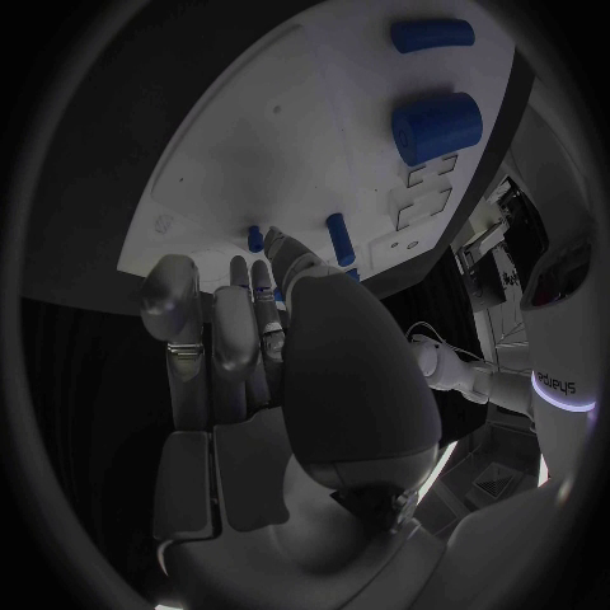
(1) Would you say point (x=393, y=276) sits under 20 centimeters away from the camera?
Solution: no
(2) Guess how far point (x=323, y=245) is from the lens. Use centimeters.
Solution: Somewhere near 18.7 centimeters.
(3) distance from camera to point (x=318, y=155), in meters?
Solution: Approximately 0.090 meters.
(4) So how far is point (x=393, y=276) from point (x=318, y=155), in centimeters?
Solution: They're about 41.6 centimeters apart.
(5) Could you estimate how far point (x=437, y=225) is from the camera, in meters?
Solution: I'd say 0.222 meters.
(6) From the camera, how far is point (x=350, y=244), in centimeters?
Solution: Roughly 13.8 centimeters.
